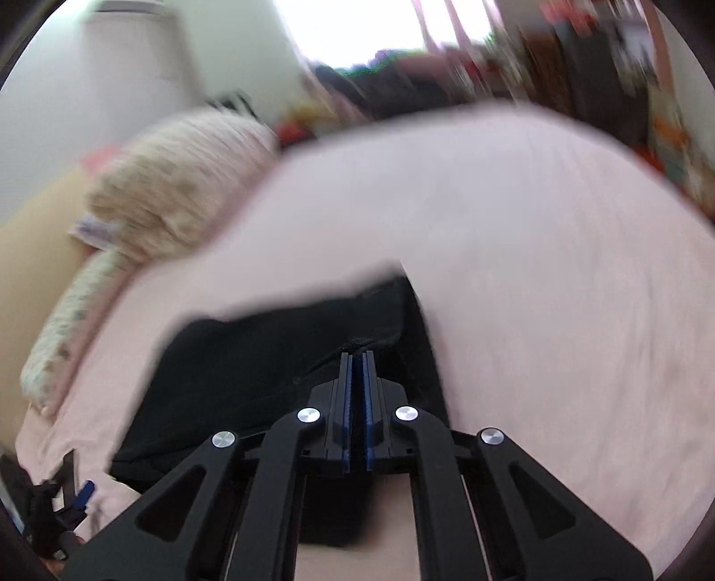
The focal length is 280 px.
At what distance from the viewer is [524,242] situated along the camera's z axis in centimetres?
31.3

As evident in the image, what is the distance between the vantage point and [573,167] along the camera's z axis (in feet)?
1.363

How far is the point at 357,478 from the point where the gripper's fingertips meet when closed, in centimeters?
11.1

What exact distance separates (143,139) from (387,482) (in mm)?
1085

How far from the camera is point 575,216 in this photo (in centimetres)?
31.7

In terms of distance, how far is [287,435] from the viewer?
67mm

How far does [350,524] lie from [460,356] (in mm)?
172

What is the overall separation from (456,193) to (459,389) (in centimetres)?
37.3

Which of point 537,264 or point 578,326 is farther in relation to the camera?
point 537,264

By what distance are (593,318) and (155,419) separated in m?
0.477

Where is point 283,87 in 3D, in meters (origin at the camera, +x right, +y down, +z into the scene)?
(-0.605, -1.680, 1.757)

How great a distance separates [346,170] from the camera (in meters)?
0.719

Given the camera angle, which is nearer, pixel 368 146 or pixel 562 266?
pixel 562 266

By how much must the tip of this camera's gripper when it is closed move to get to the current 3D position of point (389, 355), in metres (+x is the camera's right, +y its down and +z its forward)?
(0.022, 0.009, 0.062)

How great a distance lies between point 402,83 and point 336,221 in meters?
1.260

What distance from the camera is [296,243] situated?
0.492 metres

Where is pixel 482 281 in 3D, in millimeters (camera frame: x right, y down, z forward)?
(143, -11, 292)

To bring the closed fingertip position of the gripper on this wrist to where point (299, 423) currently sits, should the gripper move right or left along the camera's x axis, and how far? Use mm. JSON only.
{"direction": "left", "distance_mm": 18}

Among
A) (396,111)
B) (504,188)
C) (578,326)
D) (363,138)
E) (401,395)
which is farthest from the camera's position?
(396,111)

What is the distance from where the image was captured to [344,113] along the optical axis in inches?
74.77

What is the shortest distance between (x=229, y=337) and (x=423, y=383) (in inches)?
8.27

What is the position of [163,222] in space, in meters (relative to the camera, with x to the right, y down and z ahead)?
(-0.551, -0.196, 0.626)

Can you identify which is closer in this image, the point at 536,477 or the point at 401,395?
the point at 536,477

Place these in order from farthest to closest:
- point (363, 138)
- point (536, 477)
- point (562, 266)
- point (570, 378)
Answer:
point (363, 138) > point (562, 266) > point (570, 378) > point (536, 477)

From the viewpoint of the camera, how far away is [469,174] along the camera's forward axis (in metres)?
0.505

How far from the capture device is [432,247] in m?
0.367

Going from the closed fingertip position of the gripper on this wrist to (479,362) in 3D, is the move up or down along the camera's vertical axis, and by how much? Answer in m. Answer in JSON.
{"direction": "down", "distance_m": 0.027}
